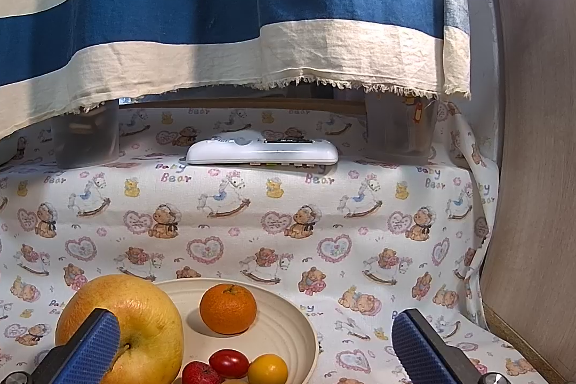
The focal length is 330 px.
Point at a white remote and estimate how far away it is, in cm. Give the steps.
Pixel: (246, 145)
Edges: (190, 147), (336, 149)
Apparent size = sqrt((336 - 190)^2 + (149 - 147)^2) = 146 px
Physical size ≈ 13.5 cm
Depth = focal length * physical size / apparent size = 330 * 13.5 / 146 = 30.5 cm
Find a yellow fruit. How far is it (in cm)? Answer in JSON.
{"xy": [267, 372], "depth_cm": 20.3}
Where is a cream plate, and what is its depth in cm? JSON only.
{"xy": [282, 331], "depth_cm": 27.4}
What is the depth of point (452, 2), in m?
0.192
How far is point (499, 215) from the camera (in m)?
0.302
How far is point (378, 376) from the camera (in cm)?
23.2
